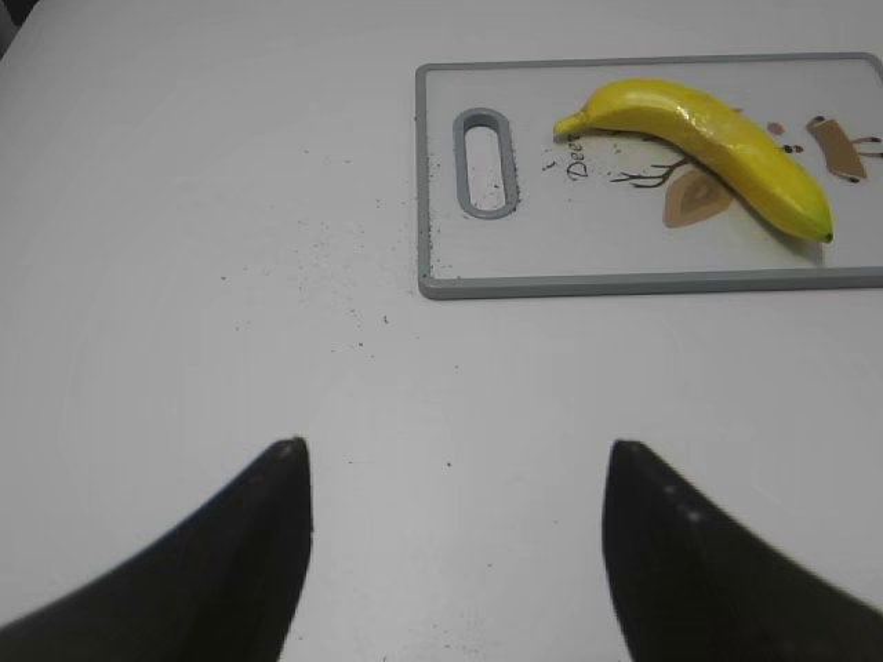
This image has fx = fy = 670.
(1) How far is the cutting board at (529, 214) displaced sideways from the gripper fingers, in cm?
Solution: right: 5.0 cm
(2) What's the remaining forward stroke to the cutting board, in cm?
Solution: 33.1 cm
